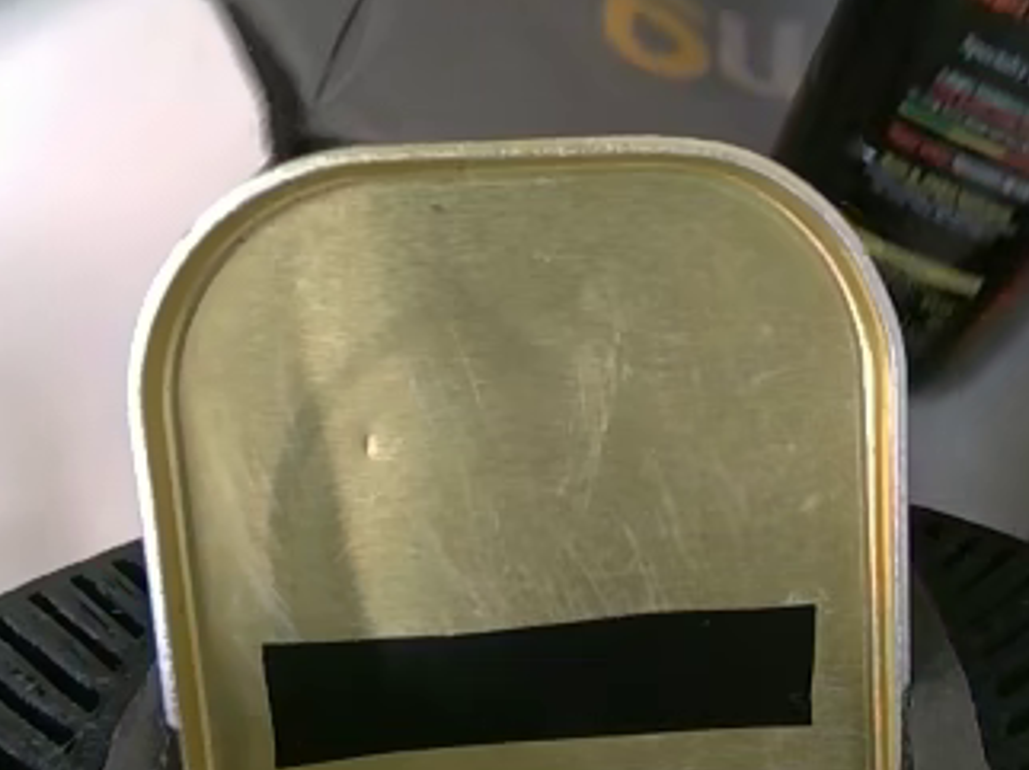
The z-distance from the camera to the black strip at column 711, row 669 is nine centimetres.
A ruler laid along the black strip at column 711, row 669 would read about four centimetres.
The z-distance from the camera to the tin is nine centimetres.
